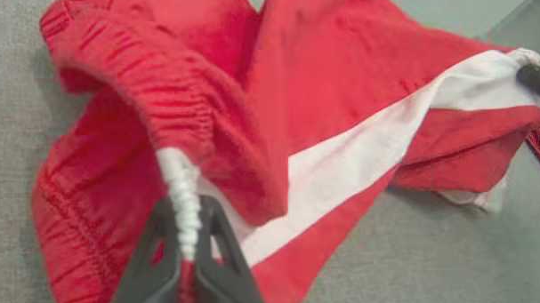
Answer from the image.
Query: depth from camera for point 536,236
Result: 35.8 cm.
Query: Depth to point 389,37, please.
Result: 26.9 cm.
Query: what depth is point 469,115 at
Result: 26.4 cm.
